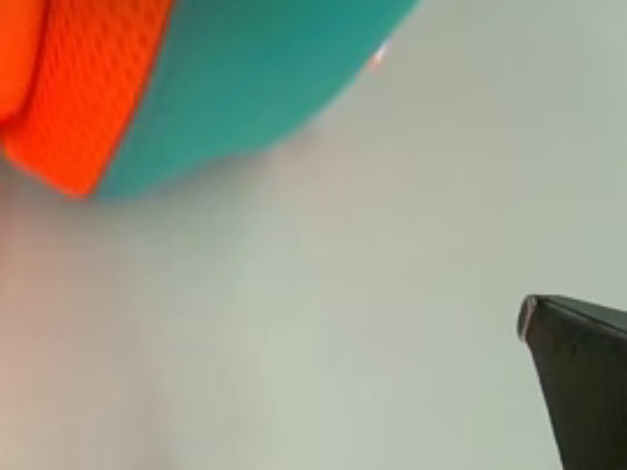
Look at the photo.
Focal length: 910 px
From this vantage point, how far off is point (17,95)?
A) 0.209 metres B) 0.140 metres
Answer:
B) 0.140 metres
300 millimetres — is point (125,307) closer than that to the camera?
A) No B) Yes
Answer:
B) Yes
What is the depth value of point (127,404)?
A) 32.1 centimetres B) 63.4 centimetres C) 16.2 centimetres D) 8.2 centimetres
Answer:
C) 16.2 centimetres
